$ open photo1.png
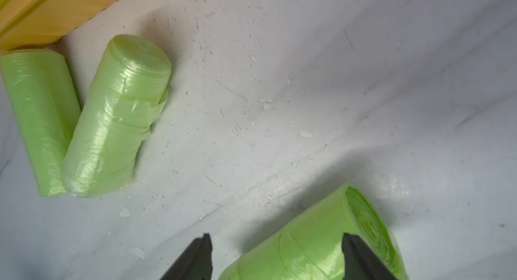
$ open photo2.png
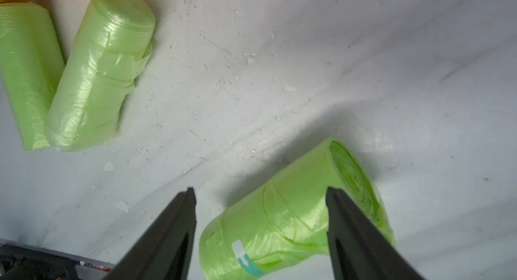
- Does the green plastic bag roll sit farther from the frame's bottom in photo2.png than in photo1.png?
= yes
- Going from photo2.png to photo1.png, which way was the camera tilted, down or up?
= up
